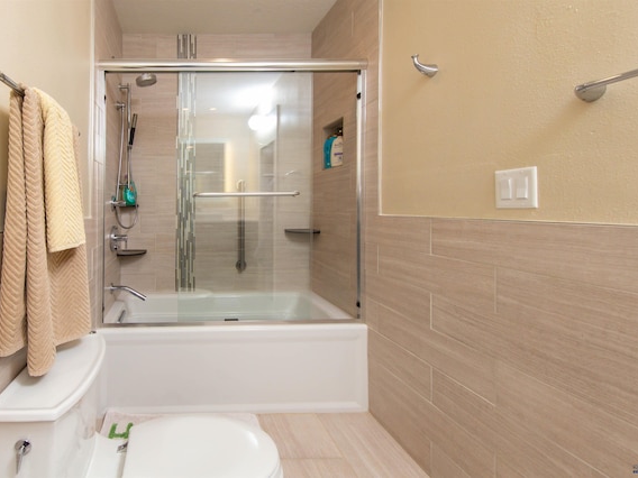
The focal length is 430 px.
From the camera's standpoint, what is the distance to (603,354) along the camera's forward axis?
927 mm

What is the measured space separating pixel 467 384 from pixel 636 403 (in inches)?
20.9

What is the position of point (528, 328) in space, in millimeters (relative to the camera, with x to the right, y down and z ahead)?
(540, 230, 1119)

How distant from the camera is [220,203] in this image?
2265mm

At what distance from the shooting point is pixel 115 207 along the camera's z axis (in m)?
2.43

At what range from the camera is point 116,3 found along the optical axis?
8.42 ft

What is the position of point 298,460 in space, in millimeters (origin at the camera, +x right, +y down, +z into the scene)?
(-83, 872, 1670)

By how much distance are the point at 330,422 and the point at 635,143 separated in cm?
163

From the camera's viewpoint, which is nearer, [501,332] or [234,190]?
[501,332]

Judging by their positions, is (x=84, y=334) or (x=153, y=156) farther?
(x=153, y=156)

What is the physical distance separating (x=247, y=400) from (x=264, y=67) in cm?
164

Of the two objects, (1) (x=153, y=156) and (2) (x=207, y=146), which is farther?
(1) (x=153, y=156)

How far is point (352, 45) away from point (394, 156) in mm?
872

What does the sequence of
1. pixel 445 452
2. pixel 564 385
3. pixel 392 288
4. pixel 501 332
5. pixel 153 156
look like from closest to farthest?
pixel 564 385 < pixel 501 332 < pixel 445 452 < pixel 392 288 < pixel 153 156

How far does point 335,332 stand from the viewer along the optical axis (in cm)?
209

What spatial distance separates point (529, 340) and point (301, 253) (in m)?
1.45

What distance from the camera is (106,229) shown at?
2171mm

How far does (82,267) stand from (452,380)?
4.02 ft

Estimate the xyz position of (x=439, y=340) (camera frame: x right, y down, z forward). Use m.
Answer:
(0.42, 0.35, 1.49)

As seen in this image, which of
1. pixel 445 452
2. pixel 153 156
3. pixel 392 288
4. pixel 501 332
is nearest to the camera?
pixel 501 332

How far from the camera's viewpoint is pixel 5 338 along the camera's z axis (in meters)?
0.99

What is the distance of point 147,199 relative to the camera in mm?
2847

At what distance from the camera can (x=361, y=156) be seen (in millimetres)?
2168
